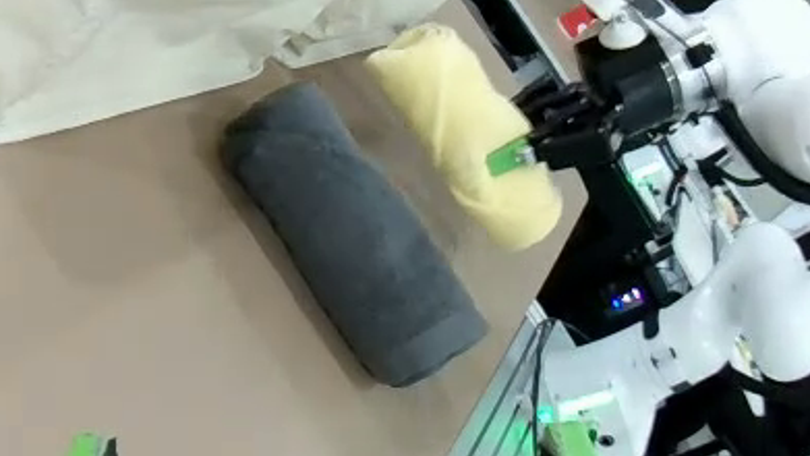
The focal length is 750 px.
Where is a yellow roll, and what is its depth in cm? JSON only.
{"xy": [429, 73], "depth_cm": 60.6}
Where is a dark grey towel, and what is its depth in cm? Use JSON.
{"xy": [365, 253], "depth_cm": 46.7}
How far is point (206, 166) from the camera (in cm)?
49.5
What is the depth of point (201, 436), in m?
0.387
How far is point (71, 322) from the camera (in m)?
0.362
